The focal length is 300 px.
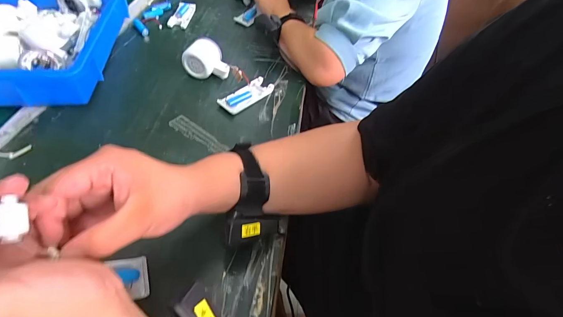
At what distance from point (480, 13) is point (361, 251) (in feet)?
5.97

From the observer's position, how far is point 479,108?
248 millimetres

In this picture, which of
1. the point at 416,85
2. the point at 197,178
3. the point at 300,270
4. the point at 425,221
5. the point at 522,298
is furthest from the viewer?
the point at 300,270

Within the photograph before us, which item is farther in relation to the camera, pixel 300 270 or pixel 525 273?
pixel 300 270

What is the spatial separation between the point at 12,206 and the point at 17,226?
0.044ft

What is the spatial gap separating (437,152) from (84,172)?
0.30 m

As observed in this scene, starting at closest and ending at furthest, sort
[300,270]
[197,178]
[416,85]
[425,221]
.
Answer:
[425,221], [197,178], [416,85], [300,270]

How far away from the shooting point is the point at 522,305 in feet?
0.63

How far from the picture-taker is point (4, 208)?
0.20 meters

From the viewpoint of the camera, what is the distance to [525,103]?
0.730 ft

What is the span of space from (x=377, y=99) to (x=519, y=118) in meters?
0.53

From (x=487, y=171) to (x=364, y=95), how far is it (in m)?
0.54

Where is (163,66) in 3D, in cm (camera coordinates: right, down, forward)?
(-24.1, -18.8, 61.9)

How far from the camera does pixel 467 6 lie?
158.9cm

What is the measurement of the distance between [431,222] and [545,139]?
0.10 metres

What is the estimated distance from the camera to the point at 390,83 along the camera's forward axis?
2.300 feet

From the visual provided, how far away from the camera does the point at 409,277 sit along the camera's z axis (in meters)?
0.27

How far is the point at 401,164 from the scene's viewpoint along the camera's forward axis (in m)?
0.31

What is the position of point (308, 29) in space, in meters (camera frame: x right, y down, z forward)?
(0.051, -0.246, 0.577)

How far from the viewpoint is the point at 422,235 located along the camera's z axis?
26.2 cm

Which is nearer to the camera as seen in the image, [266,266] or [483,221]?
[483,221]

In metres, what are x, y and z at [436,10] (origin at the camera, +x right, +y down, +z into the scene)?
(0.305, -0.292, 0.594)
